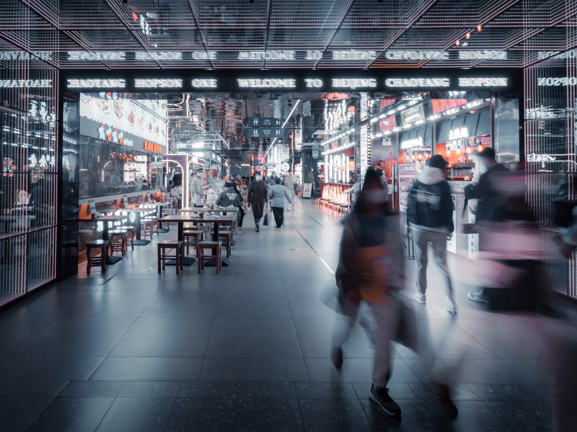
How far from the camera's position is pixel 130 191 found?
40.4 ft

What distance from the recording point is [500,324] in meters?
4.36

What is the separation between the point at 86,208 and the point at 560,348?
8807 millimetres

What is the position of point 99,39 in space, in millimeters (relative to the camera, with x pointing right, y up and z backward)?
(-2725, 2539, -5692)

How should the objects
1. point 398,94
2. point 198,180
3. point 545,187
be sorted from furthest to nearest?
point 198,180
point 398,94
point 545,187

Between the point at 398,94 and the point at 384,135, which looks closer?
the point at 398,94

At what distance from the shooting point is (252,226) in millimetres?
14183

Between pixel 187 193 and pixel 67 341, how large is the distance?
591 inches

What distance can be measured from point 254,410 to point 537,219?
15.7 ft

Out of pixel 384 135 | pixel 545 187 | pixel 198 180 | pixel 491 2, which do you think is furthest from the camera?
pixel 384 135

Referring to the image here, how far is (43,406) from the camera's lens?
2.71 m

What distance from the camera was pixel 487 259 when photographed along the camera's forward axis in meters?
2.91

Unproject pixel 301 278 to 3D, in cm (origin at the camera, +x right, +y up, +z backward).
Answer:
(21, -102, -657)

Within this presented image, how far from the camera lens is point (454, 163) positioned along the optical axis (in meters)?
12.0

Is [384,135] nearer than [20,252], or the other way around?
[20,252]

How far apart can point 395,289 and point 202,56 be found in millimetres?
5118

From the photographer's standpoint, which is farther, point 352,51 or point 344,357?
point 352,51

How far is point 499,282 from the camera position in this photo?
9.42ft

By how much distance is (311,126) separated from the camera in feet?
68.6

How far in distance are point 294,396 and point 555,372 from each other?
1.65 m

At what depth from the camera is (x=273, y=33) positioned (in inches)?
216

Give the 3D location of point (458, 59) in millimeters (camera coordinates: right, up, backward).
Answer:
(2695, 2495, -6376)

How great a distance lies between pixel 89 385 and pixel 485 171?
400cm
